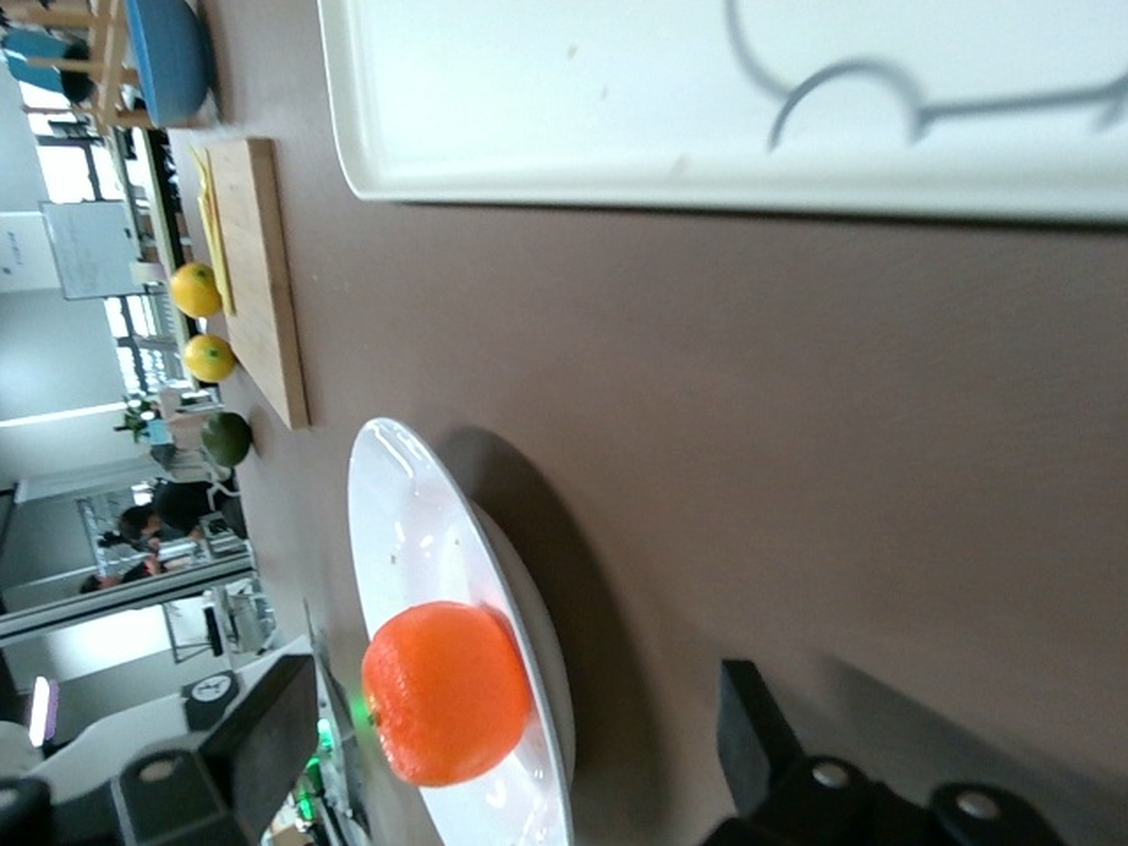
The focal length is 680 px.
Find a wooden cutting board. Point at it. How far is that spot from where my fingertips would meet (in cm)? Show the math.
Where the fingertips would meet: at (523, 674), depth ~ 16.4 cm
Wooden cutting board: at (244, 254), depth ~ 61.3 cm
Forward = object depth - fingertip depth = 61.3 - 16.4 = 44.9 cm
Right of the fingertips ~ -28.2 cm
Down from the fingertips ~ -21.4 cm
Distance = sqrt(forward**2 + right**2 + down**2) = sqrt(44.9**2 + (-28.2)**2 + (-21.4)**2) = 57.2 cm
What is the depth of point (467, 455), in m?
0.307
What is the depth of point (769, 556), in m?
0.161
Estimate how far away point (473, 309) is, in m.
0.271
